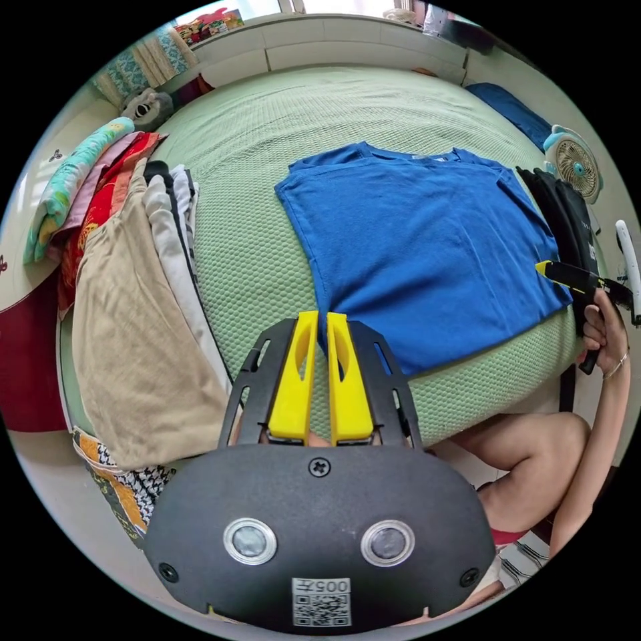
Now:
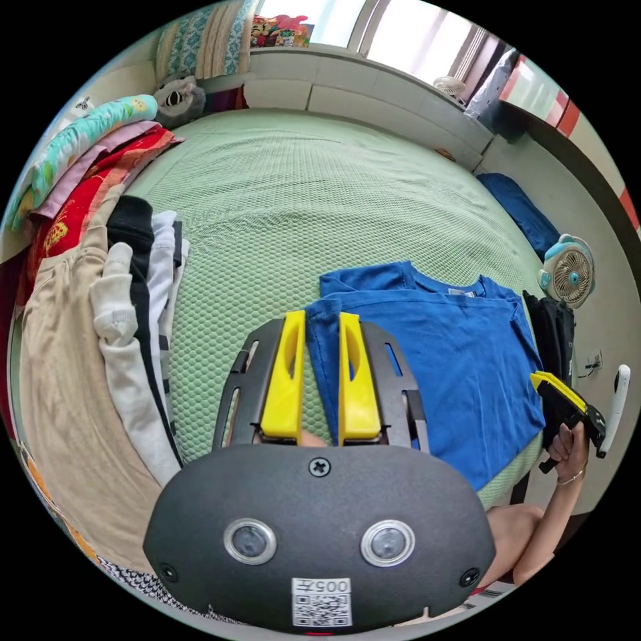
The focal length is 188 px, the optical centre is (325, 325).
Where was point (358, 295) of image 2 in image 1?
[319, 168]
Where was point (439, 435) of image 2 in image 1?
[421, 262]
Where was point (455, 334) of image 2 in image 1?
[423, 185]
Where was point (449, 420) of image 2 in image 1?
[430, 251]
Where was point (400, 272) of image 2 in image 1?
[356, 149]
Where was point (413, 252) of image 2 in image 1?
[372, 138]
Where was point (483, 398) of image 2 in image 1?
[473, 239]
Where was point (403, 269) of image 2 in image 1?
[358, 146]
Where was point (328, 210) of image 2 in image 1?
[293, 131]
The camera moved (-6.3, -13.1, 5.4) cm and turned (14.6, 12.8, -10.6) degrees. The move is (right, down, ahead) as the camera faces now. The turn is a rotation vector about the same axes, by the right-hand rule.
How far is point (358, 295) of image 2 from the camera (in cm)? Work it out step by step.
Same point in image 1: (319, 168)
Lens distortion: too large to triangulate
Depth ≈ 20.9 cm
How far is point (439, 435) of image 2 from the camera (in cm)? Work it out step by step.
Same point in image 1: (421, 262)
Lens distortion: too large to triangulate
Depth ≈ 17.5 cm
